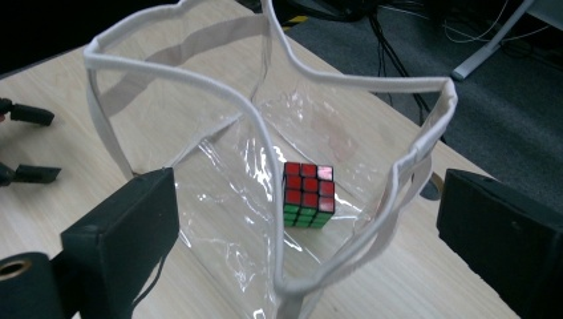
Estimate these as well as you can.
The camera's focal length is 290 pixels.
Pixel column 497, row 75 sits one thousand five hundred ninety-eight millimetres from the camera.
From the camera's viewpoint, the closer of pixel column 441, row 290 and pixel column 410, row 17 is pixel column 441, row 290.
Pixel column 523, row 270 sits sixty-five millimetres from the camera.
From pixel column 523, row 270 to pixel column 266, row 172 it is three hundred thirty-three millimetres.
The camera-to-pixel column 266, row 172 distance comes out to three hundred eighty-nine millimetres.
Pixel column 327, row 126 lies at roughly four hundred forty-two millimetres from the camera.
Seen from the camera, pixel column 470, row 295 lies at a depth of three hundred thirty-two millimetres.
